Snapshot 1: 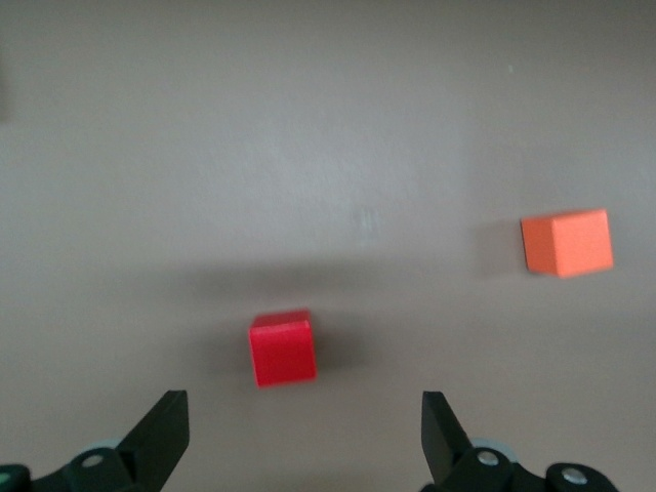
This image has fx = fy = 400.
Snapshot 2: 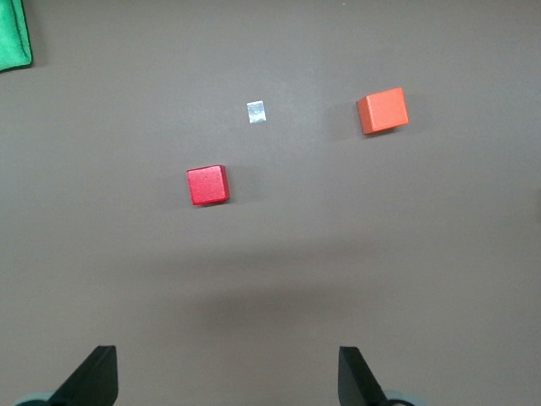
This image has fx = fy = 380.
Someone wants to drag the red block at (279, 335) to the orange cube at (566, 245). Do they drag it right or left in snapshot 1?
right
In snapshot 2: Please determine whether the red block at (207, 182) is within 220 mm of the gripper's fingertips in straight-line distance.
no
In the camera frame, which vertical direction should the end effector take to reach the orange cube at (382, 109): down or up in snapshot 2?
up
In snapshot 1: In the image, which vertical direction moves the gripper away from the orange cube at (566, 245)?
down
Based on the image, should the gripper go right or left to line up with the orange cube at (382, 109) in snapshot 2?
right
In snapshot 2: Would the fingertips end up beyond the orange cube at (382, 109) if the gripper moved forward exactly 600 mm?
yes
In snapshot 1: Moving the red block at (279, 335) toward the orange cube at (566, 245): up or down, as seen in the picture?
up
